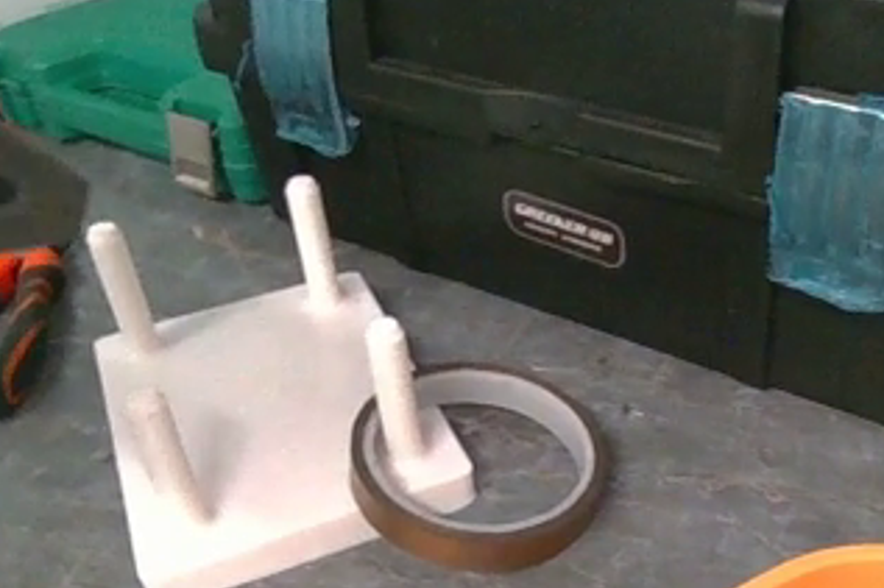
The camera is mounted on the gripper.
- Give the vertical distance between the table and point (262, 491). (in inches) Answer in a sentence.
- It's 0.6 inches up.
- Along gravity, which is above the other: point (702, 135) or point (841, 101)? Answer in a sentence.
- It's point (841, 101).
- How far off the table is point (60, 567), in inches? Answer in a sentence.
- Its height is 0.0 inches.
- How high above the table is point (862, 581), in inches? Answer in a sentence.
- Its height is 2.4 inches.
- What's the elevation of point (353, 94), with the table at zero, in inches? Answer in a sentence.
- Its height is 3.9 inches.
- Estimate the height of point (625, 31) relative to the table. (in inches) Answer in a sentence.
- It's 5.7 inches up.
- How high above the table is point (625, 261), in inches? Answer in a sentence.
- Its height is 1.9 inches.
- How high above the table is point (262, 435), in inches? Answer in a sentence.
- Its height is 0.6 inches.
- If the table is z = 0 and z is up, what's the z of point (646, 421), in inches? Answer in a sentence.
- Its height is 0.0 inches.
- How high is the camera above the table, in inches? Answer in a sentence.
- It's 11.1 inches up.
